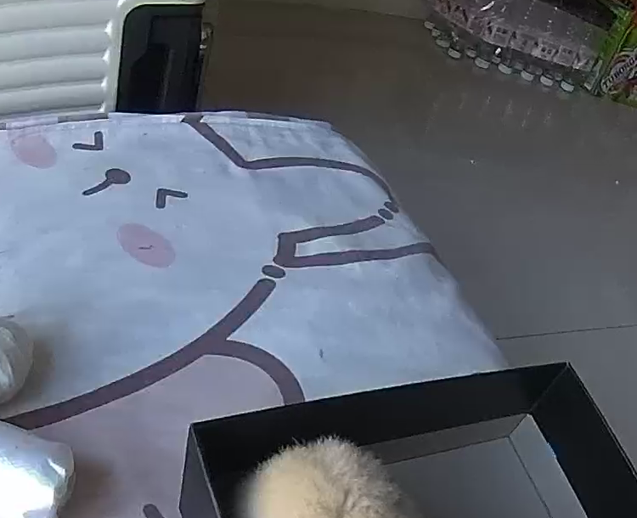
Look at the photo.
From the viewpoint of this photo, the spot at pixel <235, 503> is 21.2 centimetres away.
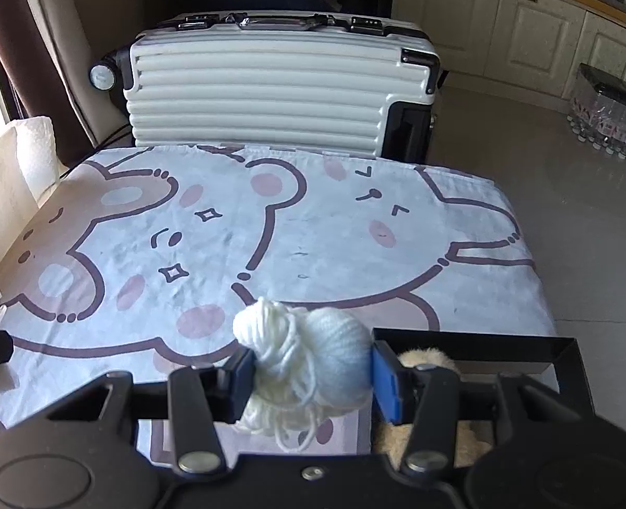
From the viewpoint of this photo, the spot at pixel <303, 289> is 40.7 centimetres away.
